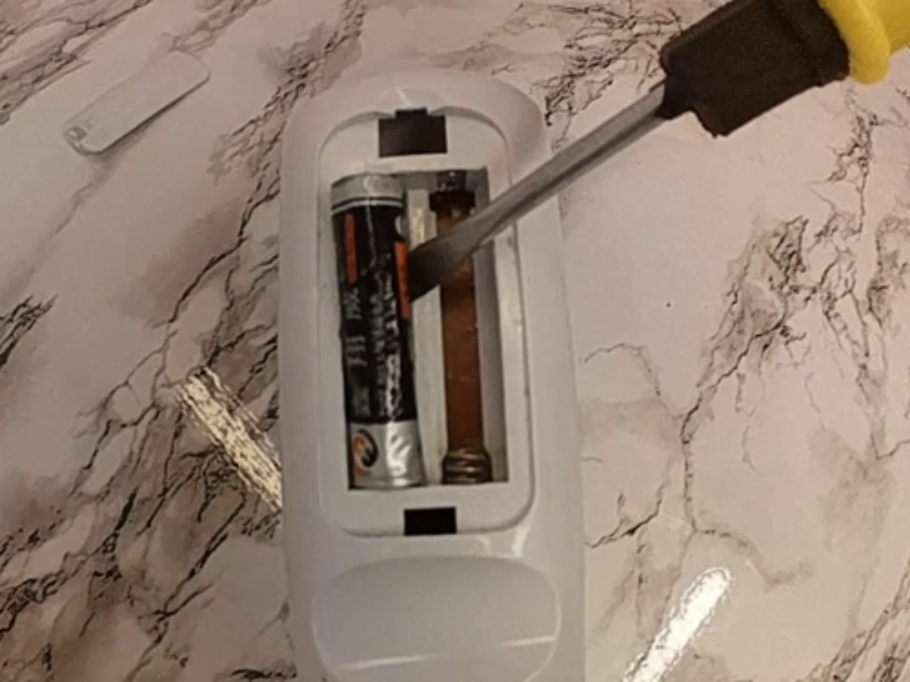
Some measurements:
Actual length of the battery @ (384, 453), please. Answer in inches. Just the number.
1.8

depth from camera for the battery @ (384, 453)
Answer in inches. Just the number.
3.2

